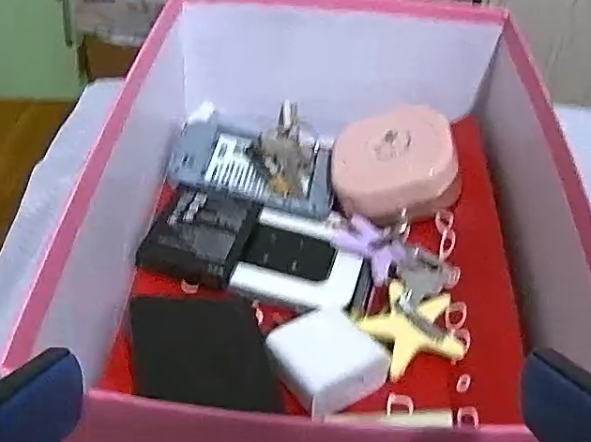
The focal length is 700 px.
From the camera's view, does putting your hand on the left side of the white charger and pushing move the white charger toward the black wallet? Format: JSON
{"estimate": "no"}
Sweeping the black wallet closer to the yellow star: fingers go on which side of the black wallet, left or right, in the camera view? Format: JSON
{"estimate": "left"}
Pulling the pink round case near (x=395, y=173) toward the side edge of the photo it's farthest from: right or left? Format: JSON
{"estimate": "left"}
